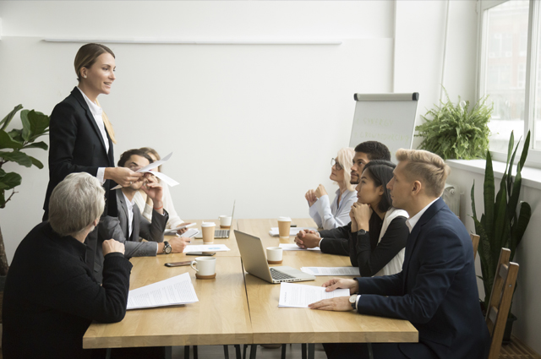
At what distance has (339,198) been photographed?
3.63 meters

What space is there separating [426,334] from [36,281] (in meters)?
1.38

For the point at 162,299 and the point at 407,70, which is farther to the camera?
the point at 407,70

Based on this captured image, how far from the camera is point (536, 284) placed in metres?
3.04

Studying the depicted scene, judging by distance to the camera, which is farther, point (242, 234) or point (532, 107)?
point (532, 107)

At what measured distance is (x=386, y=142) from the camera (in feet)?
14.8

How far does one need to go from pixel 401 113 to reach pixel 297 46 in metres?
1.35

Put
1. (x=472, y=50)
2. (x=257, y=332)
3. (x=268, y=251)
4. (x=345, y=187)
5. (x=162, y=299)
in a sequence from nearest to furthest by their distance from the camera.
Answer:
(x=257, y=332) → (x=162, y=299) → (x=268, y=251) → (x=345, y=187) → (x=472, y=50)

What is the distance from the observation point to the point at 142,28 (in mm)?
4980

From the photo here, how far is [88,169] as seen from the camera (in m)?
2.46

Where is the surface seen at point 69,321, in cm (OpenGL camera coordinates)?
(-69, -49, -169)

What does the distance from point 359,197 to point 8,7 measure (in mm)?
4345

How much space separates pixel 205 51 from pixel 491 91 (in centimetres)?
285

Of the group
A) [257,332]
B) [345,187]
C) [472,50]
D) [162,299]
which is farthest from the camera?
[472,50]

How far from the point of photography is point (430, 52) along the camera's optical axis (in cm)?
503

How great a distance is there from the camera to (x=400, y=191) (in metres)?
1.95

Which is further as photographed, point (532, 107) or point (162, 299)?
point (532, 107)

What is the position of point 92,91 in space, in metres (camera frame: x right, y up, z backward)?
(-0.98, 0.49, -2.70)

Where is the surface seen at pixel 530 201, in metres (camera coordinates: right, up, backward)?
(1.68, -0.14, -3.17)

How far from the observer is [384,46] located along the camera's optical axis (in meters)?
5.08

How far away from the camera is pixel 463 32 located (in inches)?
196

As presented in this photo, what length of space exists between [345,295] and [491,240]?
1759 millimetres

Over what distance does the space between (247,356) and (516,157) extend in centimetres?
270
